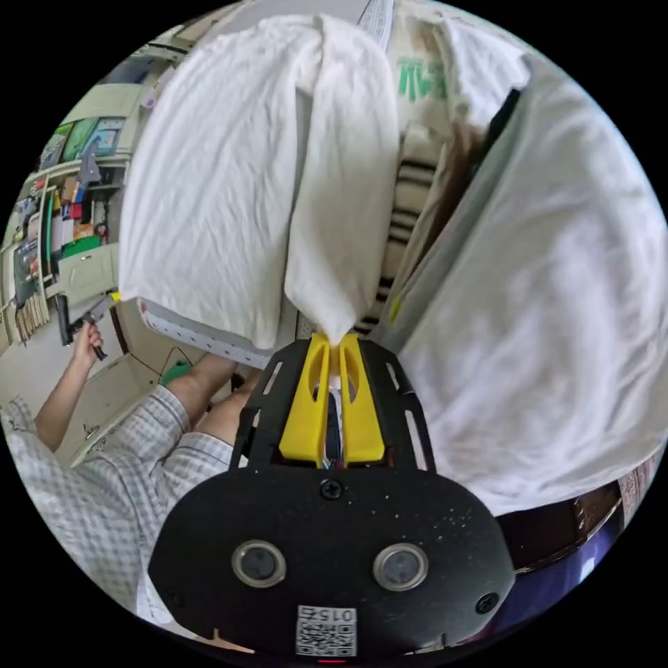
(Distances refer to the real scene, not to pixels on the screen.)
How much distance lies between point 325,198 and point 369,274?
96 millimetres

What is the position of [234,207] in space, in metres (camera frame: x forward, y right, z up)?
(0.202, -0.134, 0.173)

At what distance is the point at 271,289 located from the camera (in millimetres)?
244

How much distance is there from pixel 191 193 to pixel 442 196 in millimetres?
345

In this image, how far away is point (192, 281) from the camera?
26.3cm

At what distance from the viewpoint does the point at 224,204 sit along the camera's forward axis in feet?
0.66

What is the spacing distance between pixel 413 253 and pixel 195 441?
1.655 ft

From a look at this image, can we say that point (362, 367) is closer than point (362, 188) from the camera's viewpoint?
Yes

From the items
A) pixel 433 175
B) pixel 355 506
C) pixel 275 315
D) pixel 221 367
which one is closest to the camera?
pixel 355 506

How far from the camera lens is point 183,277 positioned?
265 mm

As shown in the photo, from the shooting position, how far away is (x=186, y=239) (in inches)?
9.21

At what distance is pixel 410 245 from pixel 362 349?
5.76 inches

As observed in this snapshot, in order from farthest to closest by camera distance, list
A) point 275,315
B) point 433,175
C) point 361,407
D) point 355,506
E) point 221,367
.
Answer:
point 221,367, point 275,315, point 433,175, point 361,407, point 355,506

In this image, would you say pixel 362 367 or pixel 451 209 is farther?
pixel 451 209

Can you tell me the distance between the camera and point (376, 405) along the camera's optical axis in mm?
74

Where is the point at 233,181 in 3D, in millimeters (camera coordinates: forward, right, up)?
(186, -134, 206)

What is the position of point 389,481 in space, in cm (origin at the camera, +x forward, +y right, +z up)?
(4.5, 1.5, -4.0)

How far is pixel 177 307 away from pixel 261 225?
24.9 cm

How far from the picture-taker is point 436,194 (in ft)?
0.48

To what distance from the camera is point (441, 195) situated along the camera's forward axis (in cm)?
14.4

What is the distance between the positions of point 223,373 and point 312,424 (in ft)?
2.07

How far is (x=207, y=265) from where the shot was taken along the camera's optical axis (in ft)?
0.80

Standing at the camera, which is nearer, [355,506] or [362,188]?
[355,506]
